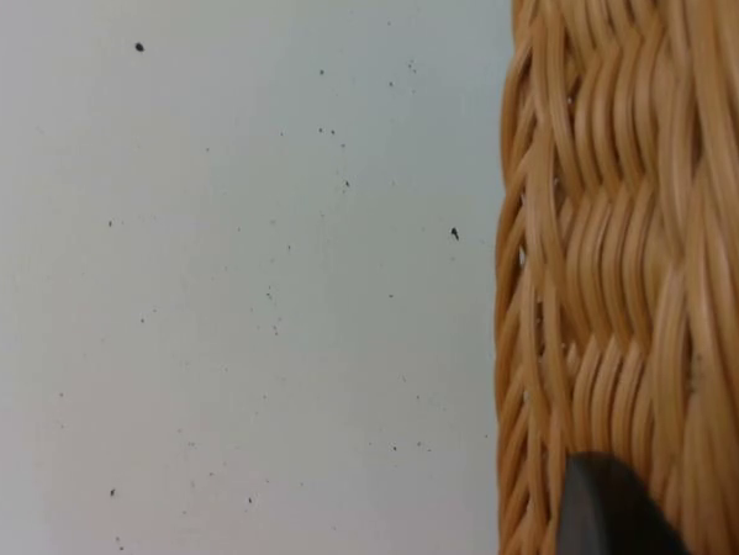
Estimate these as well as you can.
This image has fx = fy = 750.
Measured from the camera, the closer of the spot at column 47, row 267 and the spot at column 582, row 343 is the spot at column 582, row 343.
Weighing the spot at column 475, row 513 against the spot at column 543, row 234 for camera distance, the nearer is the spot at column 543, row 234.
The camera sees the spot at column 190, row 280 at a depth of 218 millimeters.
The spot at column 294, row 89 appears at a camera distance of 238 millimeters.
